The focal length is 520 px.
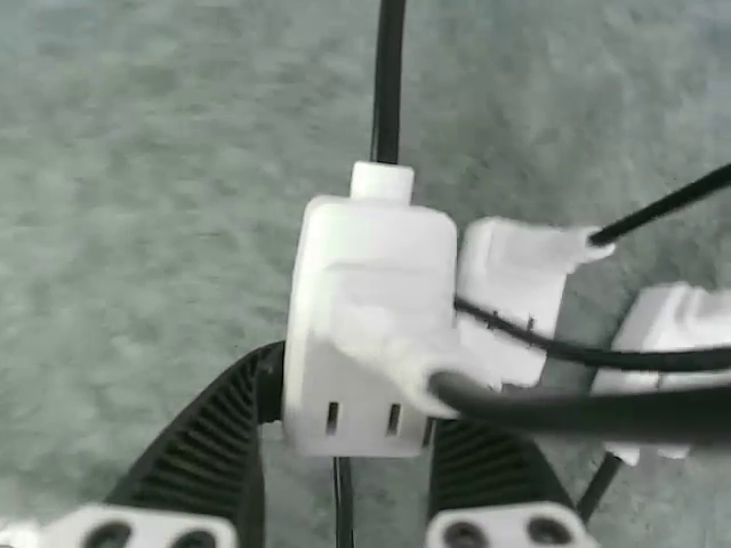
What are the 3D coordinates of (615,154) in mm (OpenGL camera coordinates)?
(88, 40, -181)

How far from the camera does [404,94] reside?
0.18 metres

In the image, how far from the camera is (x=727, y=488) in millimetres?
174

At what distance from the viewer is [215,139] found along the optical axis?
17.3cm

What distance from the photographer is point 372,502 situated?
0.17 metres

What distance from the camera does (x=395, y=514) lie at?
0.17m

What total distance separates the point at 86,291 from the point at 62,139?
5.2cm

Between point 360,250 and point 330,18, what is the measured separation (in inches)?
4.08

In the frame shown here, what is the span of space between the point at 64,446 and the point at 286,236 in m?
0.10

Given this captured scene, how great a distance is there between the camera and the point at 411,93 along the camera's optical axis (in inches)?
7.10

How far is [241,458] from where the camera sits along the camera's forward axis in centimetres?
9.0

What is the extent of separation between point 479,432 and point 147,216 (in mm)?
128

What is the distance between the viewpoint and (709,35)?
183 millimetres

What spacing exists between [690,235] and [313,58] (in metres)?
0.14

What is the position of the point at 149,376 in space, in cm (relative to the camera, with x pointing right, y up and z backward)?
(-6.7, -3.4, -16.6)

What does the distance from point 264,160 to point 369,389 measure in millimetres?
96

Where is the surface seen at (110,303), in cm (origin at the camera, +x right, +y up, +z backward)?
(-8.1, -1.1, -16.9)

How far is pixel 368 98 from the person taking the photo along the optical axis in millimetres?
173
